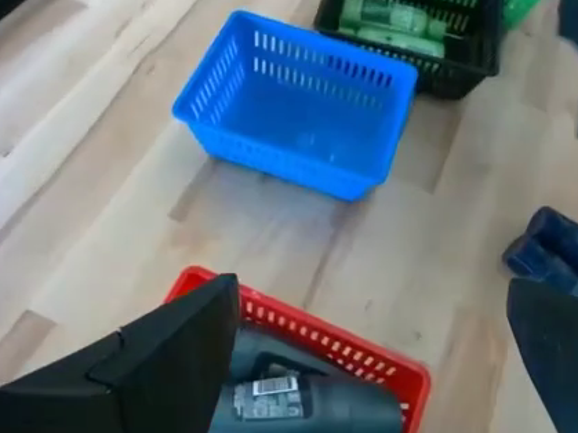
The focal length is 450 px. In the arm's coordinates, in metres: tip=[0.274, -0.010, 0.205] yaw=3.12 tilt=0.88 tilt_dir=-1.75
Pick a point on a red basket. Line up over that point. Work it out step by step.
Red basket: pixel (364, 364)
Where the gripper would land: (304, 389)
Error right in the image ≈ 0.035 m
Error up in the image ≈ 0.015 m
Image right, in the arm's axes = (cos(yaw), sin(yaw)) = (cos(3.12), sin(3.12)) = (-1.000, 0.022)
Image up, in the arm's axes = (-sin(yaw), cos(yaw)) = (-0.022, -1.000)
Move = error right × image right + error up × image up = 0.035 × (-1.000, 0.022) + 0.015 × (-0.022, -1.000) = (-0.035, -0.014) m
New position = tip + move = (0.274, -0.010) + (-0.035, -0.014) = (0.239, -0.024) m
Length of the move = √((-0.035)² + (-0.014)²) = 0.038 m
Lined up before the move (within 0.02 m)? 0.038 ≥ 0.02, so no
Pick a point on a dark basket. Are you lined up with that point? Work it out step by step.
Dark basket: pixel (421, 26)
Where the gripper would land: (304, 389)
Error right in the image ≈ 0.099 m
Error up in the image ≈ 0.321 m
Image right, in the arm's axes = (cos(yaw), sin(yaw)) = (cos(3.12), sin(3.12)) = (-1.000, 0.022)
Image up, in the arm's axes = (-sin(yaw), cos(yaw)) = (-0.022, -1.000)
Move = error right × image right + error up × image up = 0.099 × (-1.000, 0.022) + 0.321 × (-0.022, -1.000) = (-0.106, -0.319) m
New position = tip + move = (0.274, -0.010) + (-0.106, -0.319) = (0.168, -0.329) m
Length of the move = √((-0.106)² + (-0.319)²) = 0.336 m
Lined up (within 0.02 m)? 0.336 ≥ 0.02, so no
